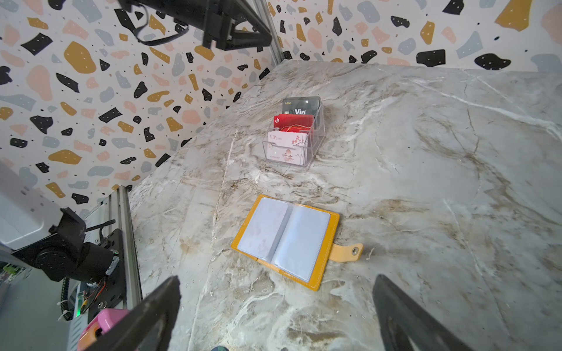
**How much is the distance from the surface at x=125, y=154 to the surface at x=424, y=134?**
79.0 centimetres

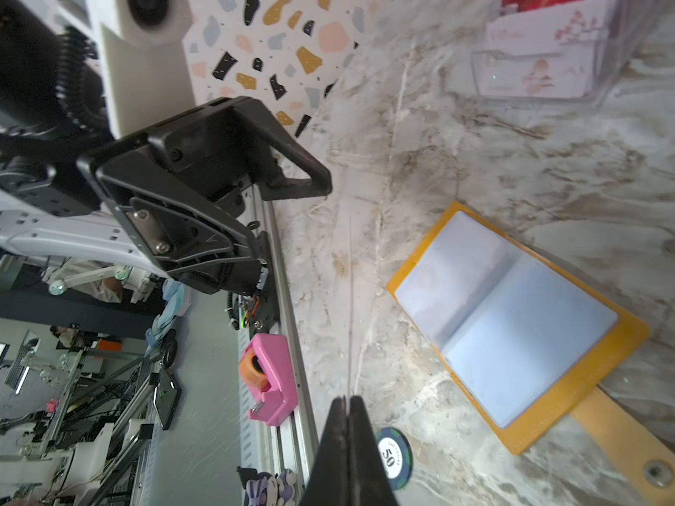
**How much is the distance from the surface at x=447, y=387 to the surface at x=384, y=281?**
11.2 centimetres

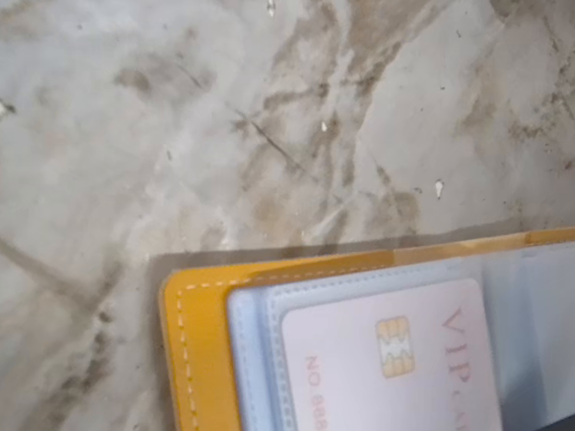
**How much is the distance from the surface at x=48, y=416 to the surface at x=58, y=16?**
6.8 centimetres

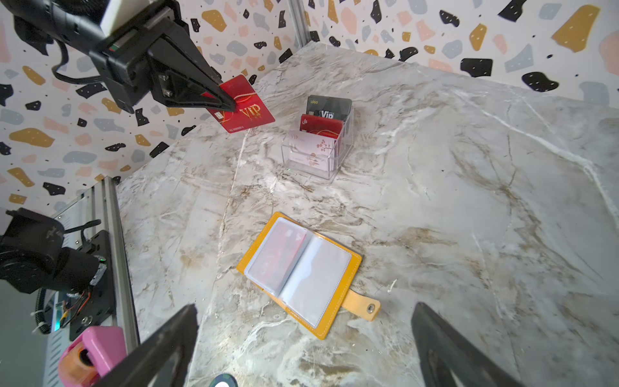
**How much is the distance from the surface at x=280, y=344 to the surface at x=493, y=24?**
57.0 centimetres

